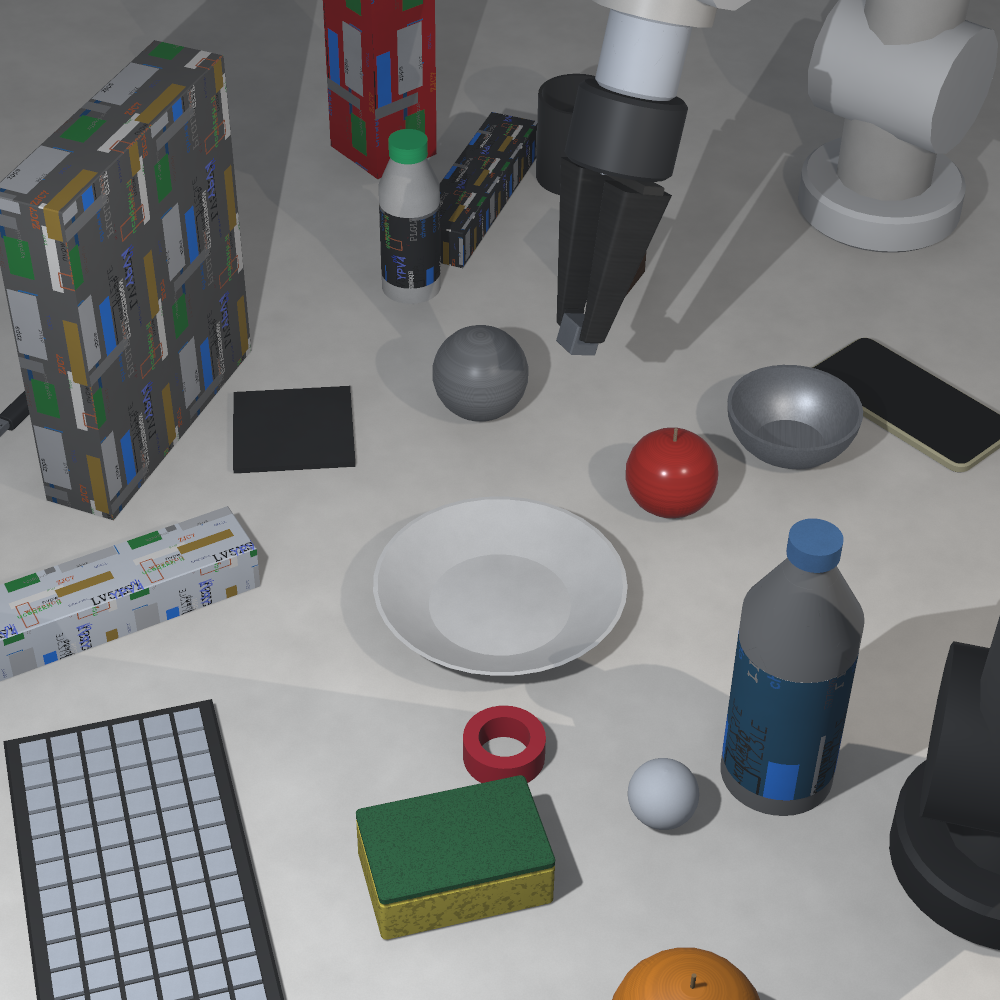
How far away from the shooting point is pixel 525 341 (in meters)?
1.513

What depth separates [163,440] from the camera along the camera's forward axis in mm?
1394

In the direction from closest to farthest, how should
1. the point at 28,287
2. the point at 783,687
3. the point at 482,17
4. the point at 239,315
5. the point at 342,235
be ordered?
the point at 783,687 → the point at 28,287 → the point at 239,315 → the point at 342,235 → the point at 482,17

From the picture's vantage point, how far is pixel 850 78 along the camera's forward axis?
1.540 meters

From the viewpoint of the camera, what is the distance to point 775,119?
1764mm

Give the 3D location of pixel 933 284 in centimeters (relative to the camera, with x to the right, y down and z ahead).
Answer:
(35.5, -17.7, 157.6)

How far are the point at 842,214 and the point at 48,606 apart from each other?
2.434 feet

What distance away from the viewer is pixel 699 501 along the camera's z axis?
1.335 meters

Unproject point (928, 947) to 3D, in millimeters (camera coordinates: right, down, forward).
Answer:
(245, 256, 1098)

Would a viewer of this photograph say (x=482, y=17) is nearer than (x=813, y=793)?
No

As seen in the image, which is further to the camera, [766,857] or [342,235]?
[342,235]

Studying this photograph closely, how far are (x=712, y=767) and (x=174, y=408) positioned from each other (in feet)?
1.577

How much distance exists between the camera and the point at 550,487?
138.6 centimetres

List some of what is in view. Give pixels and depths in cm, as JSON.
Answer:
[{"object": "sponge", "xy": [454, 856], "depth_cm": 109.2}, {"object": "phone", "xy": [916, 405], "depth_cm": 144.7}]

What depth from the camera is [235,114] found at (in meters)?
1.759

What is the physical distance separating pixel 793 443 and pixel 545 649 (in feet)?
0.930

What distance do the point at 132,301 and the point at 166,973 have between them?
1.519 ft

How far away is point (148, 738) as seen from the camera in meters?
1.185
